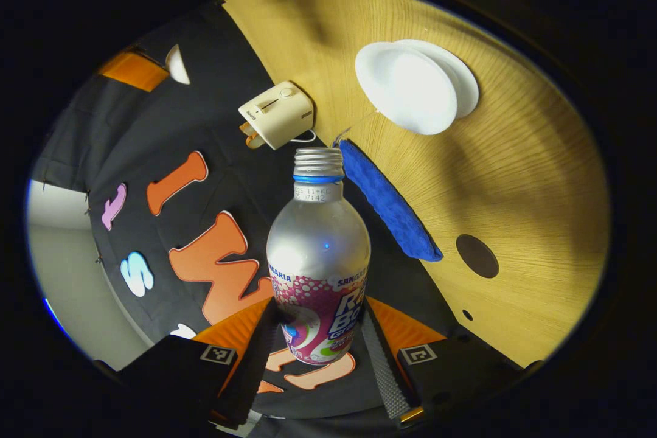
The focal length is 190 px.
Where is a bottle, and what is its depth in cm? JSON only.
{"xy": [319, 238], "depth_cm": 8.8}
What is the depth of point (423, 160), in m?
0.218
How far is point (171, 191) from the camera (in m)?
0.580
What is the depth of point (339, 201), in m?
0.095
